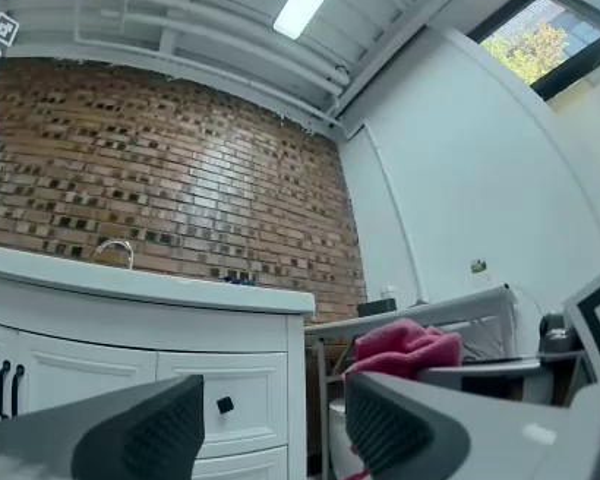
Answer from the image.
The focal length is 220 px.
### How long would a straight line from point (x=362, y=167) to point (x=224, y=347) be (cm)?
168.3 cm

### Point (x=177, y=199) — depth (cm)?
99.3 cm

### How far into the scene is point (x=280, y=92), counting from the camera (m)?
1.710 m

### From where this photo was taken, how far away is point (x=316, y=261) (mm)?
1333 mm

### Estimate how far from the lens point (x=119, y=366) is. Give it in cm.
29.0 cm

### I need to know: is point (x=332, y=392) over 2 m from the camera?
nope

